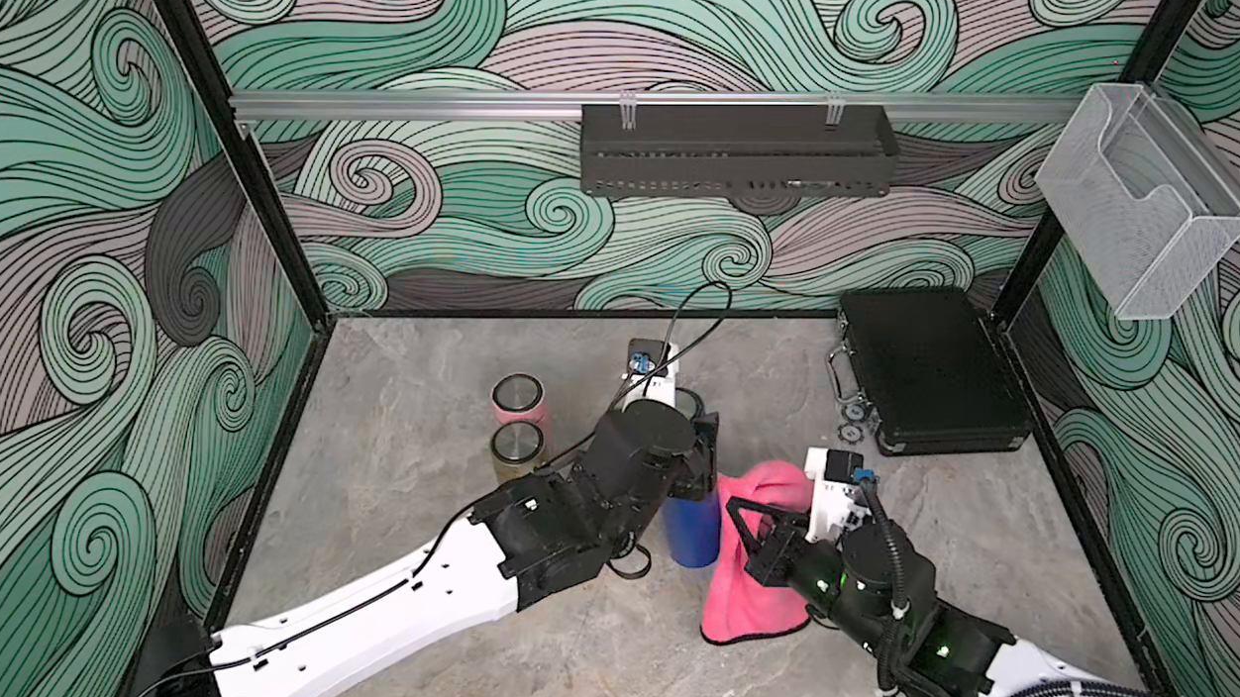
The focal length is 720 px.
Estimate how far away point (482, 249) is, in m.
1.205
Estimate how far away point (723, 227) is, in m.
1.153
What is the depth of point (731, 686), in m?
0.844
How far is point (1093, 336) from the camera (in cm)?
105.3
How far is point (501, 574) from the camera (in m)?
0.477
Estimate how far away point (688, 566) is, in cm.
81.5
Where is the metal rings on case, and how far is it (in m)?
(848, 380), 1.148 m
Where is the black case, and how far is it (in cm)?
(927, 396), 107.0 cm
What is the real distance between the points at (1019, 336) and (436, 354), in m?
1.005
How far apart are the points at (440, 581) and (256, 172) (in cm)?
82.5
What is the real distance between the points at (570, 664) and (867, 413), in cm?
55.6
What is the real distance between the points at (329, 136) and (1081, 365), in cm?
115.4
